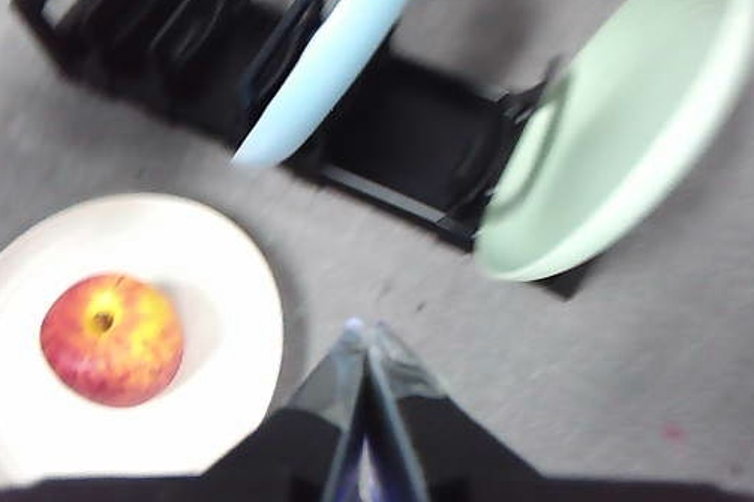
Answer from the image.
Prompt: If I drew a straight line from the apple at [110, 336] to the green plate at [633, 111], how long would it be? (Unit: cm)
Response: About 29.8 centimetres.

Prompt: Please tell me the depth of the green plate as seen from the camera. (Unit: cm)
Response: Around 35.7 centimetres.

Prompt: Grasp planning: width of the apple? (Unit: cm)
Response: I'd estimate 7.4 centimetres.

